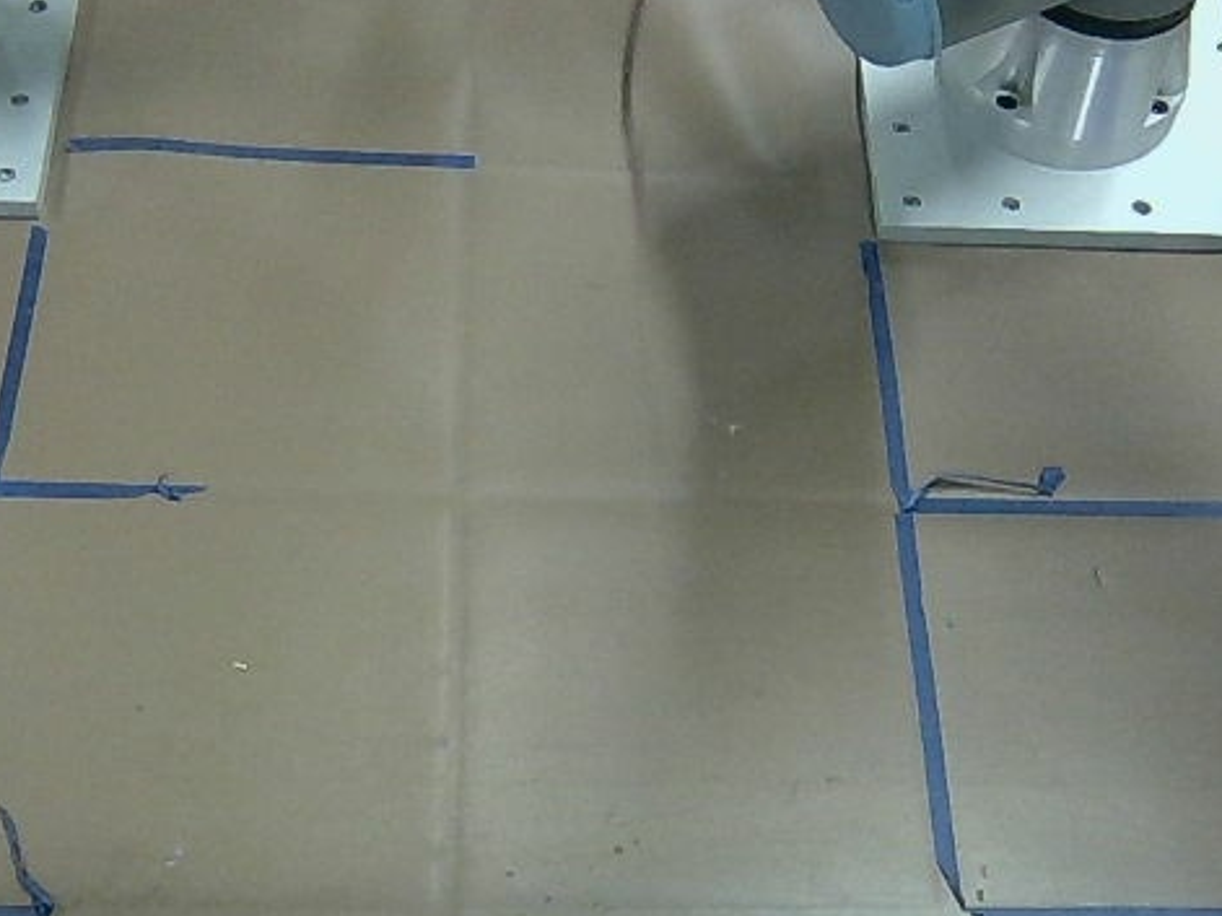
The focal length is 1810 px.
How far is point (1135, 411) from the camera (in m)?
1.03
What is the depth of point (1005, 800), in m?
0.90
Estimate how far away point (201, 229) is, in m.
1.05
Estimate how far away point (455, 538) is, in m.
0.96
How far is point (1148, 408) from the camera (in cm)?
103.0
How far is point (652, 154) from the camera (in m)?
1.10
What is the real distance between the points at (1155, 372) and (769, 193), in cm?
25.2
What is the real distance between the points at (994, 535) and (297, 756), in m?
0.39
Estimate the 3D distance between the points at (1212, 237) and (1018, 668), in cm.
33.3
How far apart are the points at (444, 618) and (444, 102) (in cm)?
36.5
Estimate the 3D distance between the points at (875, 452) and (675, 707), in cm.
19.9
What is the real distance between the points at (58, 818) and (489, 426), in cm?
31.2
